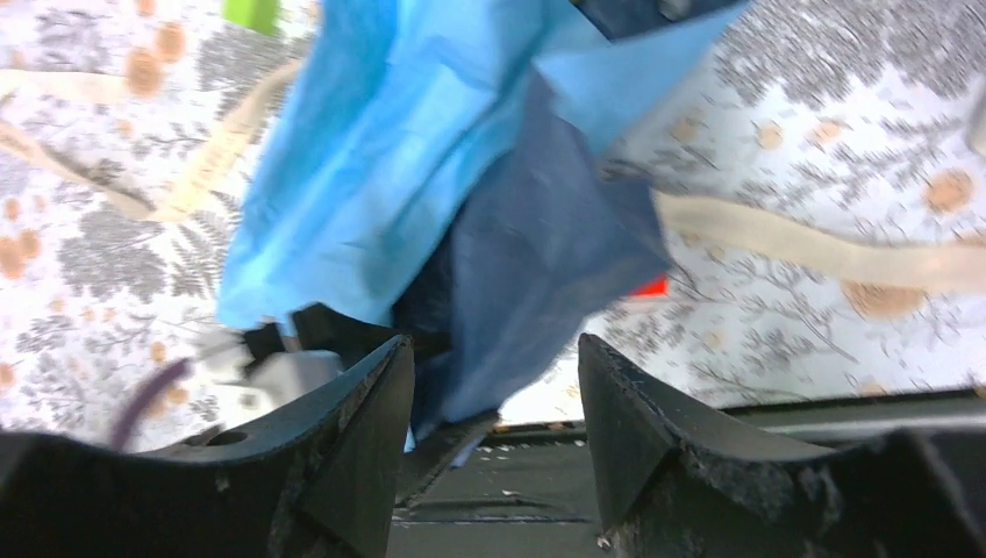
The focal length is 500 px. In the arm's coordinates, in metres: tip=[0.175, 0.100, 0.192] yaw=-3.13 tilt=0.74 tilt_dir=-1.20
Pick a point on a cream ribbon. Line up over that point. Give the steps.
Cream ribbon: at (929, 267)
Spot straight below the gripper: (589, 258)
Offset right in the picture ≈ 0.185 m
Offset up in the picture ≈ 0.002 m
Picture right, in the arm's axes = (cos(yaw), sin(yaw)) = (cos(-3.13), sin(-3.13)) = (-1.000, -0.012)
Picture up, in the arm's axes = (-sin(yaw), cos(yaw)) = (0.012, -1.000)
Move = offset right × picture right + offset up × picture up = 0.185 × (-1.000, -0.012) + 0.002 × (0.012, -1.000) = (-0.185, -0.004) m
New position = tip + move = (0.175, 0.100) + (-0.185, -0.004) = (-0.010, 0.096) m
Distance to move = √((-0.185)² + (-0.004)²) = 0.185 m
Lined up already (within 0.02 m)? 0.185 ≥ 0.02, so no
